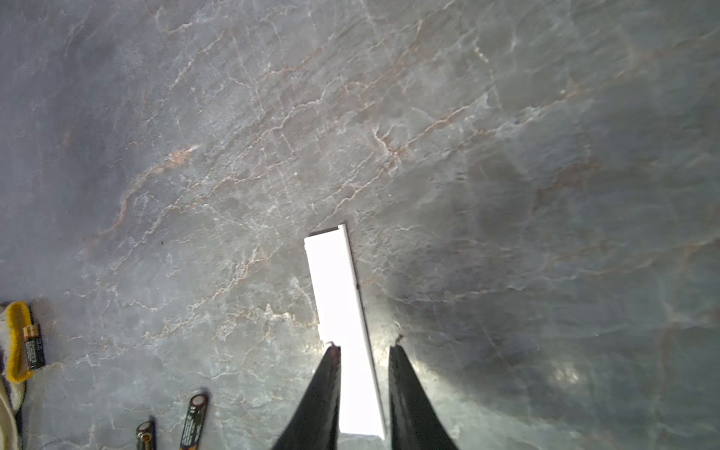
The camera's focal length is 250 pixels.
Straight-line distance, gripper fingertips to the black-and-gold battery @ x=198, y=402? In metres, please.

Looks like 0.146 metres.

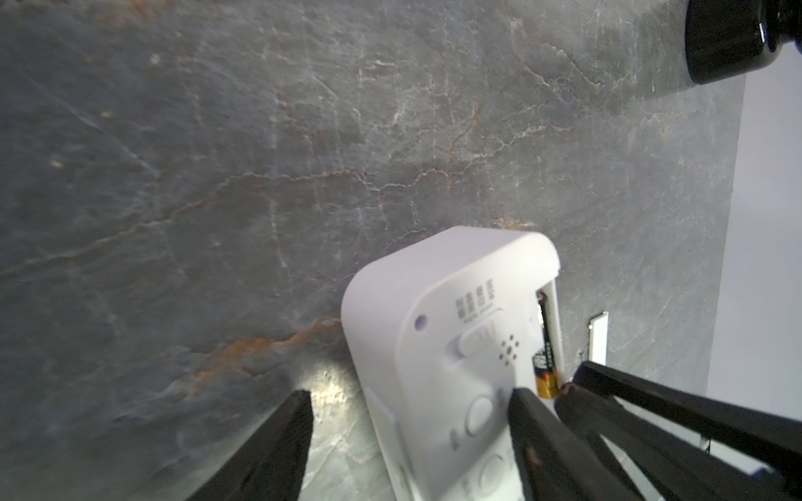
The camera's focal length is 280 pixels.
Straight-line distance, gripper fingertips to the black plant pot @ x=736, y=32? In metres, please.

Looks like 0.419 metres.

